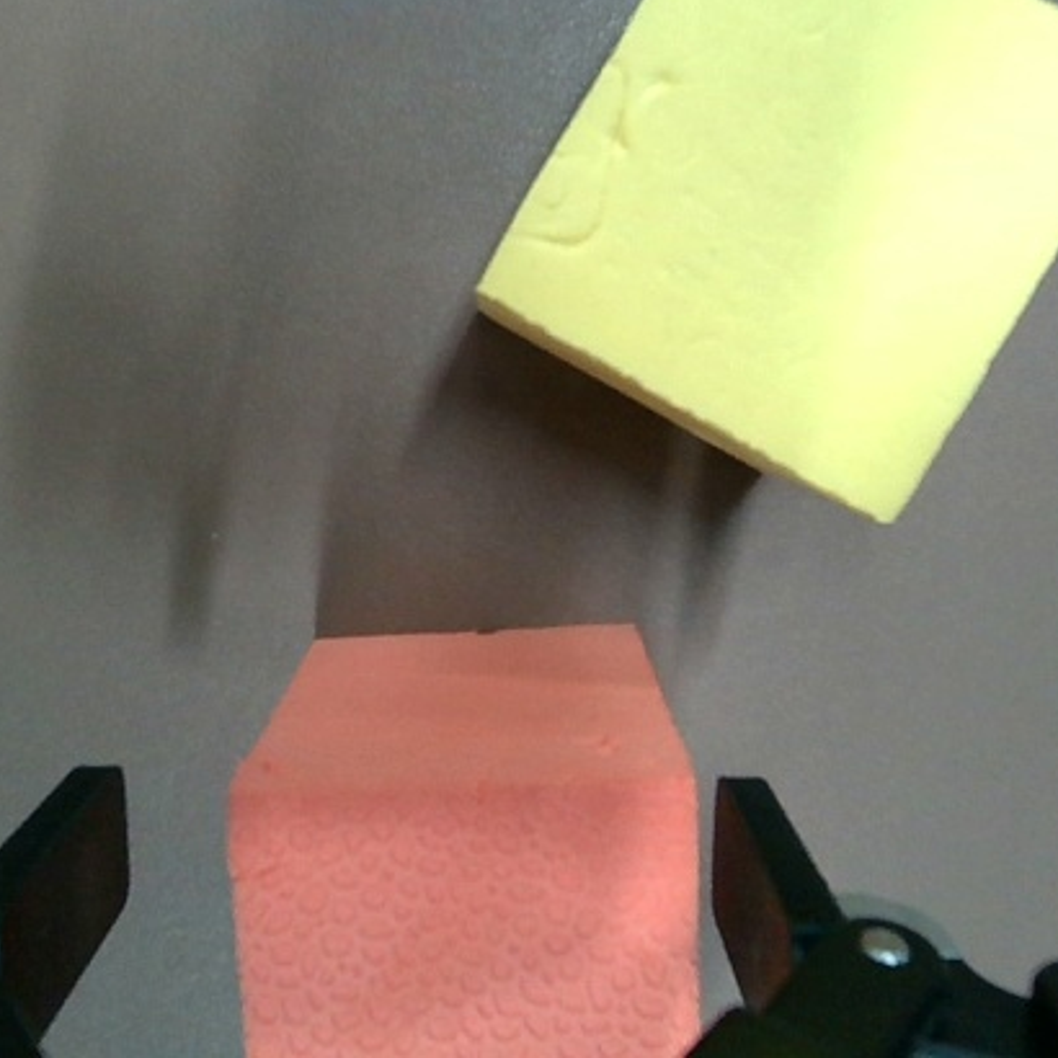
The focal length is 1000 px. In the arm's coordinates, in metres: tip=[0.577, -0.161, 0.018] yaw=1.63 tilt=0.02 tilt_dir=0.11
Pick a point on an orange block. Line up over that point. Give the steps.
Orange block: pixel (468, 865)
Going straight down, the gripper lands at: (422, 827)
Gap right in the image: about 0.008 m
Gap up in the image: about 0.015 m, ignoring height (the point only appears below the landing spot because of the viewpoint)
Image right, in the arm's axes = (cos(yaw), sin(yaw)) = (cos(1.63), sin(1.63)) = (-0.059, 0.998)
Image up, in the arm's axes = (-sin(yaw), cos(yaw)) = (-0.998, -0.059)
Move = gap right * image right + gap up * image up = 0.008 * (-0.059, 0.998) + 0.015 * (-0.998, -0.059) = (-0.015, 0.007) m
New position = tip + move = (0.577, -0.161) + (-0.015, 0.007) = (0.562, -0.154) m
Distance to move = sqrt((-0.015)^2 + 0.007^2) = 0.017 m
Lined up before moving (within 0.02 m)? 0.017 < 0.02, so yes
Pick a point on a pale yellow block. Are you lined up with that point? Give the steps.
Pale yellow block: pixel (824, 169)
Going straight down, the gripper lands at: (422, 827)
Gap right in the image: about 0.053 m
Gap up in the image: about 0.099 m
Image right, in the arm's axes = (cos(yaw), sin(yaw)) = (cos(1.63), sin(1.63)) = (-0.059, 0.998)
Image up, in the arm's axes = (-sin(yaw), cos(yaw)) = (-0.998, -0.059)
Move = gap right * image right + gap up * image up = 0.053 * (-0.059, 0.998) + 0.099 * (-0.998, -0.059) = (-0.102, 0.047) m
New position = tip + move = (0.577, -0.161) + (-0.102, 0.047) = (0.475, -0.114) m
Distance to move = sqrt((-0.102)^2 + 0.047^2) = 0.112 m
Lined up (within 0.02 m)? 0.112 >= 0.02, so no
